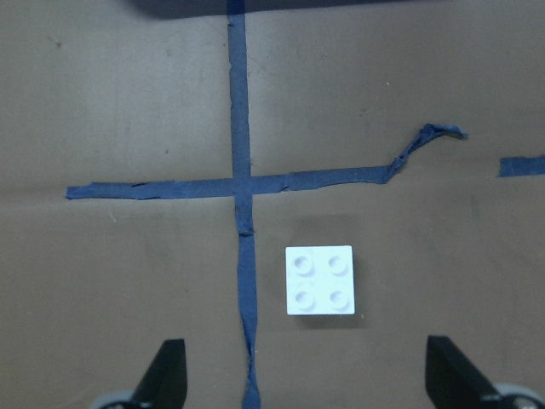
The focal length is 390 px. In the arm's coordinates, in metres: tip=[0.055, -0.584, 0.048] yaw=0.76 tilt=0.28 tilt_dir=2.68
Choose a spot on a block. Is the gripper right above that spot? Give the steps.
Block: at (318, 272)
Spot straight below the gripper: (306, 332)
Offset right in the picture ≈ 0.007 m
Offset up in the picture ≈ 0.031 m
Picture right, in the arm's axes = (cos(yaw), sin(yaw)) = (cos(0.76), sin(0.76)) = (0.725, 0.689)
Picture up, in the arm's axes = (-sin(yaw), cos(yaw)) = (-0.689, 0.725)
Move = offset right × picture right + offset up × picture up = 0.007 × (0.725, 0.689) + 0.031 × (-0.689, 0.725) = (-0.016, 0.027) m
Goal = tip + move = (0.055, -0.584) + (-0.016, 0.027) = (0.039, -0.557) m
Length of the move = √((-0.016)² + 0.027²) = 0.031 m
Lined up (within 0.02 m)? 0.031 ≥ 0.02, so no
